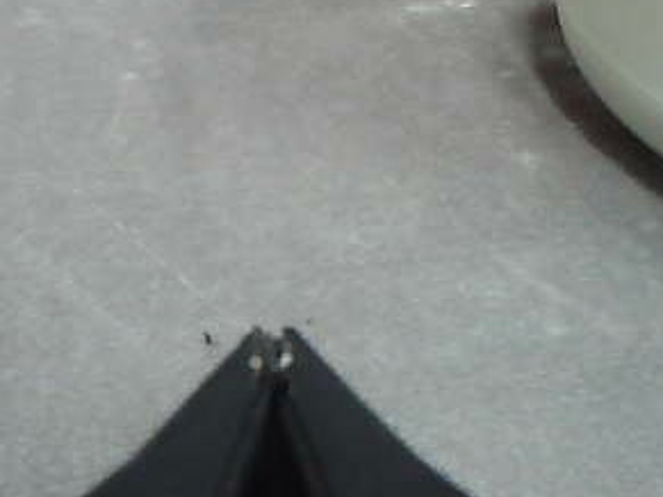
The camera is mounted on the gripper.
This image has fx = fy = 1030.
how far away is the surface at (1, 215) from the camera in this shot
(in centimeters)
About 30.6 centimeters.
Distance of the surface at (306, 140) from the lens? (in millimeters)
Somewhere near 347 millimeters.
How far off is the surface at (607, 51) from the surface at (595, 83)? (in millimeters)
Roughly 18 millimeters in a straight line.
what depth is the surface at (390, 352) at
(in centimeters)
I'd estimate 27.7 centimeters.
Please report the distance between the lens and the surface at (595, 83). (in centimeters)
34.4 centimeters, roughly.
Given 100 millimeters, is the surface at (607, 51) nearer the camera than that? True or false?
False.
